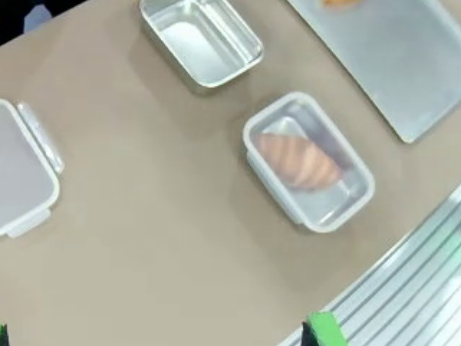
> Width of the container at <295, 115> please. Roughly is fine. Tell me briefly.
About 0.20 metres, judging by the image.
> please estimate depth for the container at <295, 115>
Roughly is fine. Answer in a sentence.
I'd estimate 0.76 metres.
> Find the depth of the croissant at <297, 161>. Roughly is fine. Answer in a sentence.
The depth is 0.72 metres.
> please estimate depth for the tray at <404, 49>
Roughly is fine. Tell me briefly.
Around 0.85 metres.
> How far is the croissant at <297, 161> away from the container at <295, 115>? Roughly is fine. Answer in a sentence.
That's roughly 0.08 metres.
